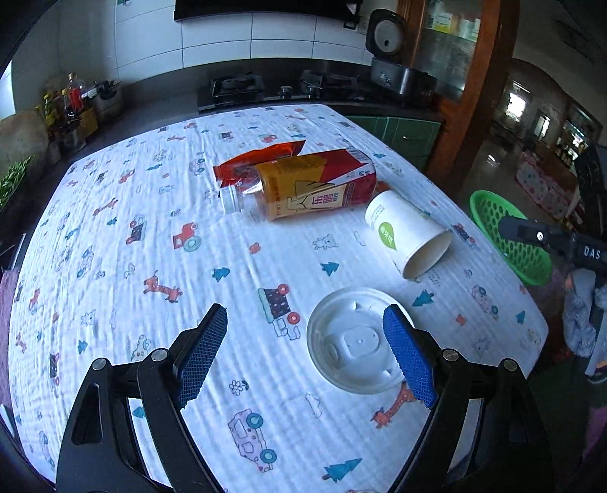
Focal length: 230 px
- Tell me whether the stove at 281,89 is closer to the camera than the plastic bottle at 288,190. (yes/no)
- no
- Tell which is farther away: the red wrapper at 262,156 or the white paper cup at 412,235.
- the red wrapper
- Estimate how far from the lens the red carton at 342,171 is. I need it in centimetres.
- 24.7 centimetres
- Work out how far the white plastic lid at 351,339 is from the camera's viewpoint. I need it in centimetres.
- 18.3 centimetres
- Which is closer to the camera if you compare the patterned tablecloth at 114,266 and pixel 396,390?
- pixel 396,390
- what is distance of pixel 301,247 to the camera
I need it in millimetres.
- 250 millimetres
